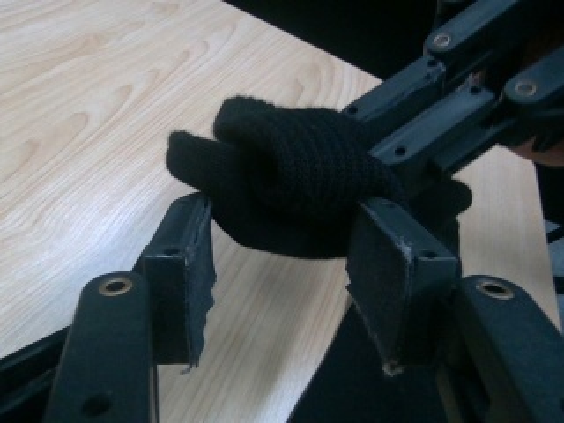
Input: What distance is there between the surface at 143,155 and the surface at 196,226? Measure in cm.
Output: 17.8cm
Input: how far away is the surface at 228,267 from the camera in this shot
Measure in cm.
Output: Close to 21.2cm.
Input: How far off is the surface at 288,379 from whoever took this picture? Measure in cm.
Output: 18.2cm from the camera.
